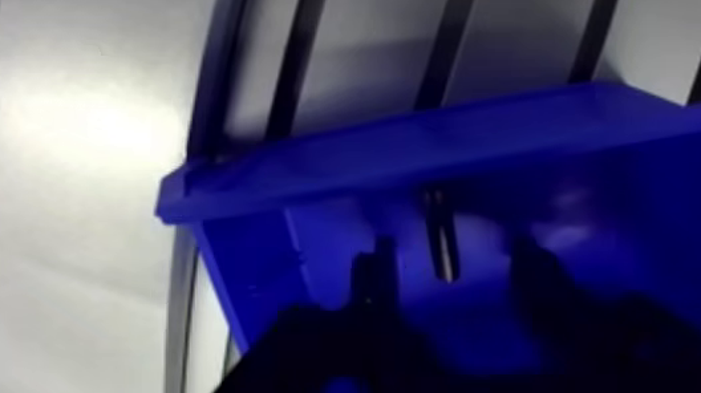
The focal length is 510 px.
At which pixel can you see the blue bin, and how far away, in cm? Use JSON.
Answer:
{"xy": [628, 175], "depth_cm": 16.7}

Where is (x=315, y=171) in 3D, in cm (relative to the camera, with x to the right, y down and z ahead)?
(-0.9, -0.6, 12.7)

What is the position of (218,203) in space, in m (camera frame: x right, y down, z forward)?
(-0.034, 0.002, 0.127)

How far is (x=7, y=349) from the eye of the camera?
0.242 metres

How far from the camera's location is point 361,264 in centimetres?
16.4

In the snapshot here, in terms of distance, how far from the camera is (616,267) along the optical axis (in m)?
0.182

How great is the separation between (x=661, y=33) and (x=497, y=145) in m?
0.103

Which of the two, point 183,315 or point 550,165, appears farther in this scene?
point 183,315

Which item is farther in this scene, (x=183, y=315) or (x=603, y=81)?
(x=183, y=315)

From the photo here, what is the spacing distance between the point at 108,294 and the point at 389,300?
14.7 centimetres

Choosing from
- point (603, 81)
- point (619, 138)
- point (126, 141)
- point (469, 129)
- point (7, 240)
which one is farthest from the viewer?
point (7, 240)

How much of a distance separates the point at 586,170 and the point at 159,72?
0.160 meters

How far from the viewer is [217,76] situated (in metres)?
0.179

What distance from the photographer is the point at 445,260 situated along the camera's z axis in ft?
0.607

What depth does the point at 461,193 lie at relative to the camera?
18.5 cm

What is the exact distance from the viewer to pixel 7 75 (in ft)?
0.597

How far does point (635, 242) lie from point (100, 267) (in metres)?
0.224

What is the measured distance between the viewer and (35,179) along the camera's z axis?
0.647ft
